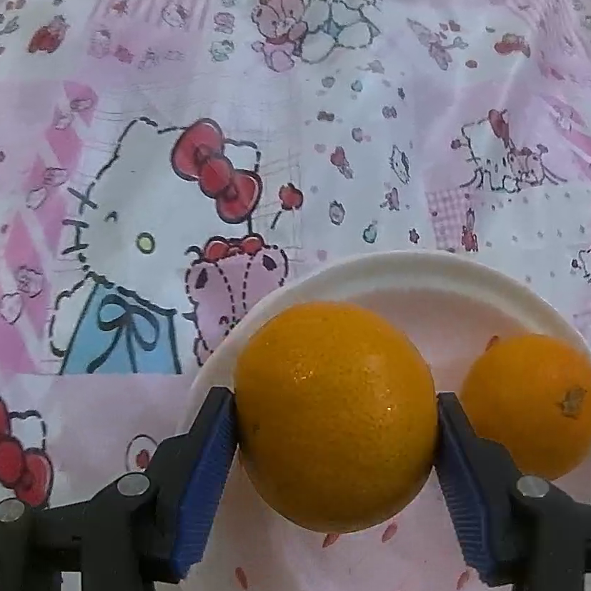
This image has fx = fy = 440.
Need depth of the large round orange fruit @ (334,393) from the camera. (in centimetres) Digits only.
9
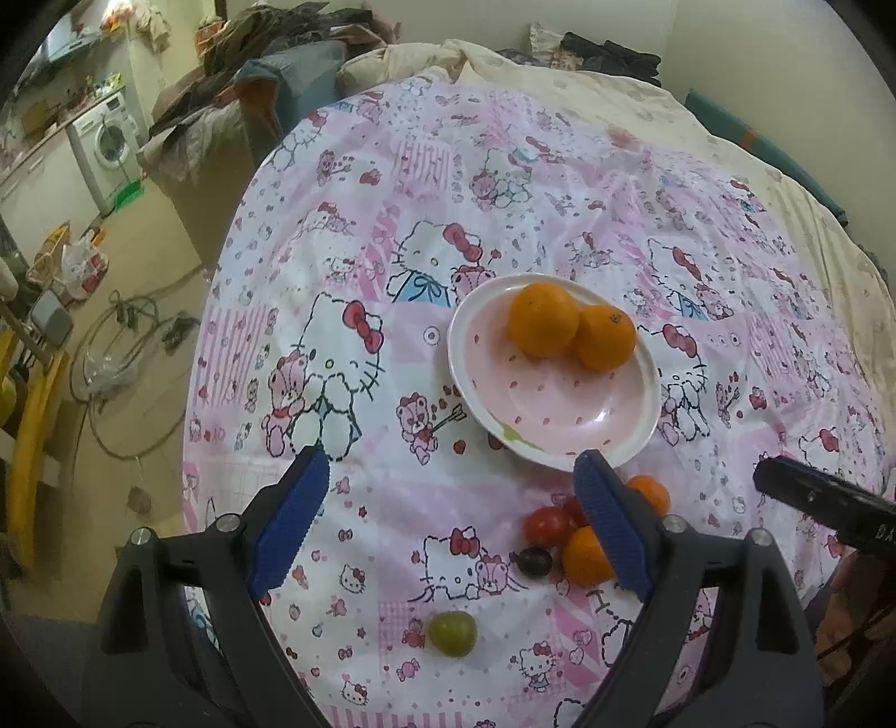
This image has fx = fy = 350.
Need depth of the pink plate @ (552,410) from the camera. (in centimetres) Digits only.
28
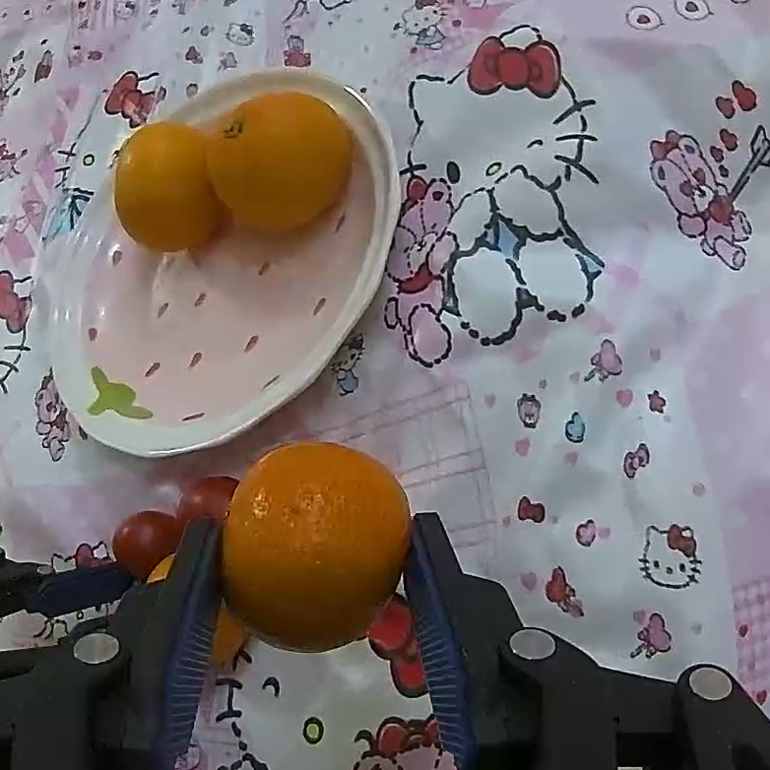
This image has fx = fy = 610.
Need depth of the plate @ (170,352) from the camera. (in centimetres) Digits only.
29
